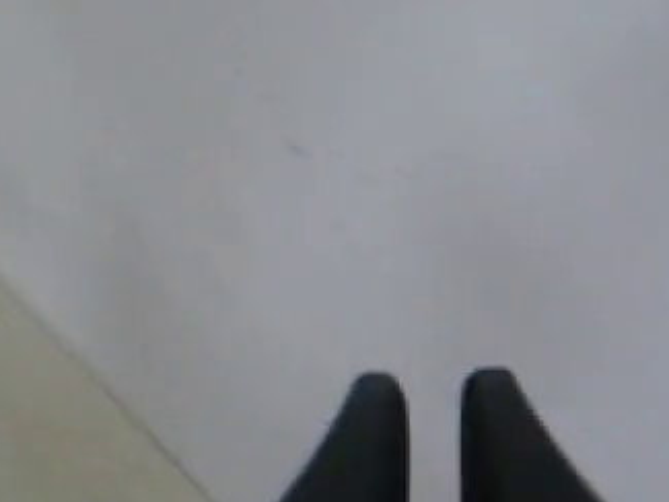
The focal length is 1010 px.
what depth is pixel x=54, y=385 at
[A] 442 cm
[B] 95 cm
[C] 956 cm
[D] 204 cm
[B] 95 cm
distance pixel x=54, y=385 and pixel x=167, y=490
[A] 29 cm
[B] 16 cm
[B] 16 cm
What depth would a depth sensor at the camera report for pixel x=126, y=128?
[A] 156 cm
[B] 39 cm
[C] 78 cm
[C] 78 cm
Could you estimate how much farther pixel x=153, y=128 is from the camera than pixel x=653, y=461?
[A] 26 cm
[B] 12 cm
[A] 26 cm
